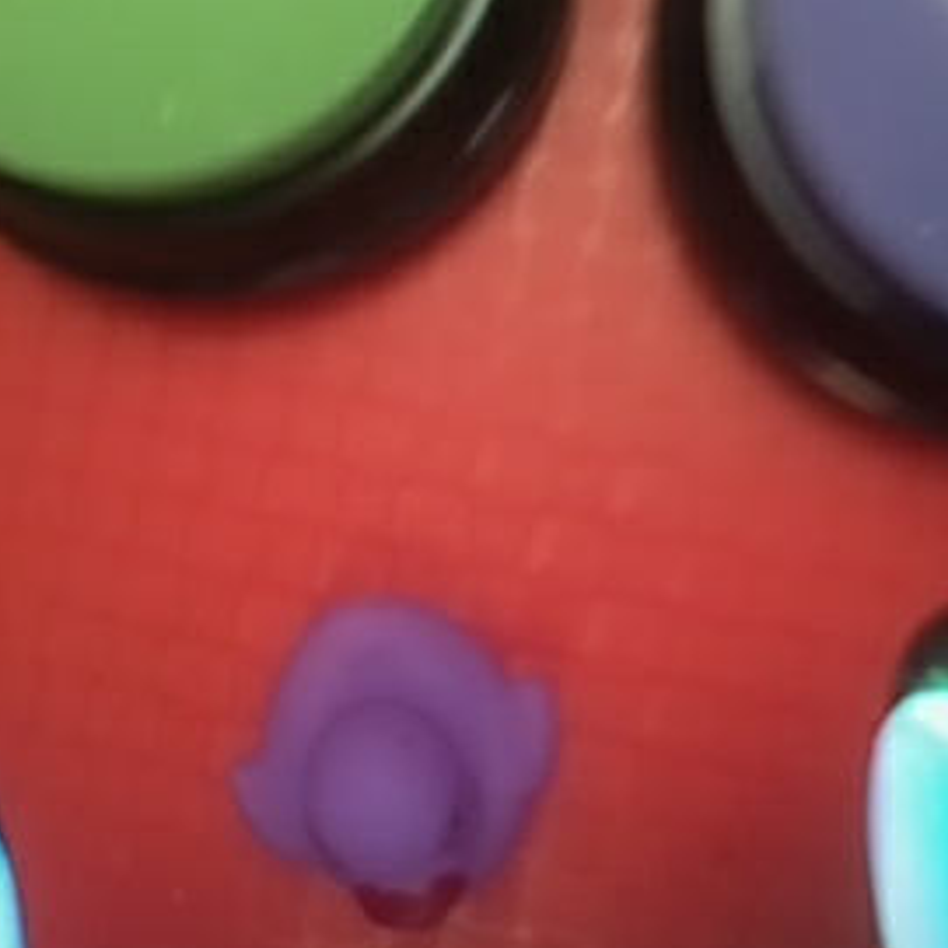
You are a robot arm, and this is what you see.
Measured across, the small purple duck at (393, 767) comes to 3 centimetres.
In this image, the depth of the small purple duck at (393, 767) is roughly 12 centimetres.
